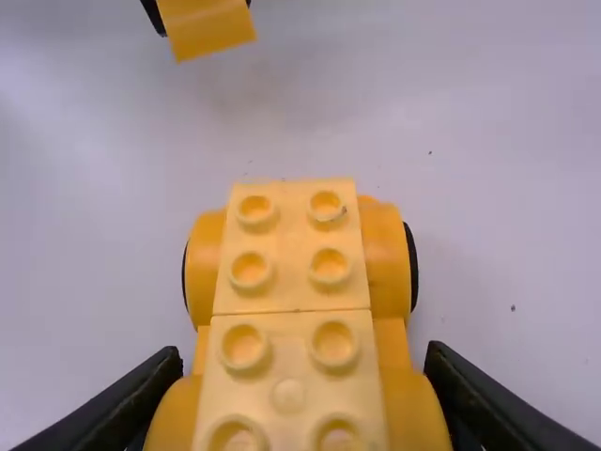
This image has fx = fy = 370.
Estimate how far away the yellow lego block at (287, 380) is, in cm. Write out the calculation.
Physical size ≈ 3.2 cm
Opposite edges: (204, 380), (379, 380)
Size in pixels = 379 - 204 = 175 px
Depth = focal length * physical size / size in pixels = 370 * 3.2 / 175 = 6.8 cm
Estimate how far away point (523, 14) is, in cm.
21.5
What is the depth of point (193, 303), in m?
0.092
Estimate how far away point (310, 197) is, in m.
0.088
